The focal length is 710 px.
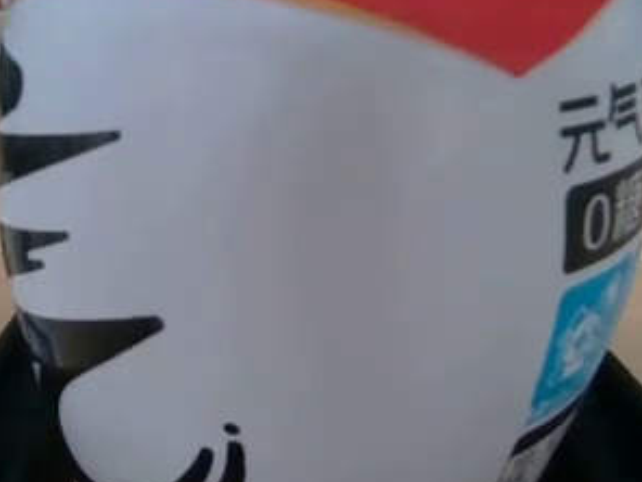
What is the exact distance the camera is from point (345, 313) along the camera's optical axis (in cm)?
6.5

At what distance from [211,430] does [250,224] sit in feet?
0.071

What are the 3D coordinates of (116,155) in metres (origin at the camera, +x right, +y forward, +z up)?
(-0.018, 0.063, 0.008)

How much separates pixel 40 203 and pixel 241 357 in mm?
25

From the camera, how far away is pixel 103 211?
6.5cm

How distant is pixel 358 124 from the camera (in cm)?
5.9

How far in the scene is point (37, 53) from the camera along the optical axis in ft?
0.215

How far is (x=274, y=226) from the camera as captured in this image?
0.204 feet

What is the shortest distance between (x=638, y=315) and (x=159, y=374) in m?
0.435

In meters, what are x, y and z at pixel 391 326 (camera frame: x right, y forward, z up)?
(0.006, 0.065, -0.008)

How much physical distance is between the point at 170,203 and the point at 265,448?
0.026m

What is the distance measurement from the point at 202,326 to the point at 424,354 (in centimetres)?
2.0

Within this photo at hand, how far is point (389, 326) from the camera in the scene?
0.065 metres

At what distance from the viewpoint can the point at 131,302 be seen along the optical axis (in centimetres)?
6.7

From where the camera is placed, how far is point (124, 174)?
63mm

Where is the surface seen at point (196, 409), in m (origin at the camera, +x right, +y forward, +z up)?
(-0.012, 0.069, -0.017)

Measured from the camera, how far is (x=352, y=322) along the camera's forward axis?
65mm
